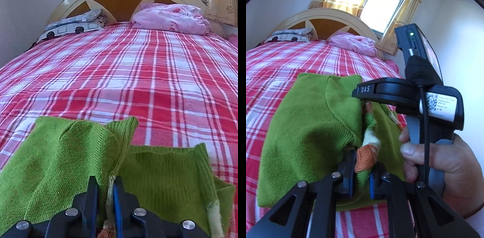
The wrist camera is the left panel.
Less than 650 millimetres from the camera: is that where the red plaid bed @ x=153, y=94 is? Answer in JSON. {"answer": true}
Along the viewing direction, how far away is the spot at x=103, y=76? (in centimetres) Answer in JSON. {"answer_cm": 40.3}
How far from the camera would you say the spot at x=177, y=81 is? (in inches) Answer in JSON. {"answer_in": 14.0}
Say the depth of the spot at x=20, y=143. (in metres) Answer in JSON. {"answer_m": 0.243}
